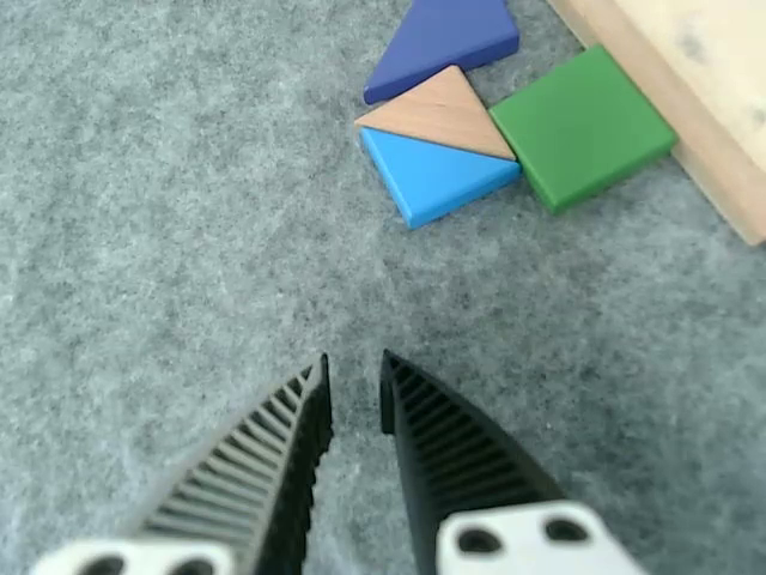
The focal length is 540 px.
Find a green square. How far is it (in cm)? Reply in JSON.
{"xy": [583, 126], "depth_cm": 14.5}
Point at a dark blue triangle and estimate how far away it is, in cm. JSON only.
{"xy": [445, 36], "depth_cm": 16.1}
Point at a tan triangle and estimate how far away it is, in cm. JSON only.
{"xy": [439, 110], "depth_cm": 15.4}
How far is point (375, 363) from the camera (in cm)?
15.1
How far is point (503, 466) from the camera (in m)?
0.090
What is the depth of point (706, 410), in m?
0.135
